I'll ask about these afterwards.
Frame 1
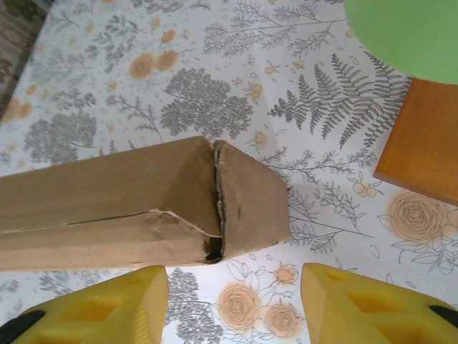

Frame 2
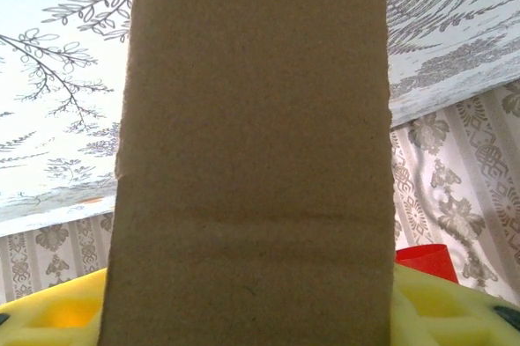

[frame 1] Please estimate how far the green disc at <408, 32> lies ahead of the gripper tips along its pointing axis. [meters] 0.016 meters
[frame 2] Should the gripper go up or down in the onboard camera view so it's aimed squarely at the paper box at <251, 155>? Up
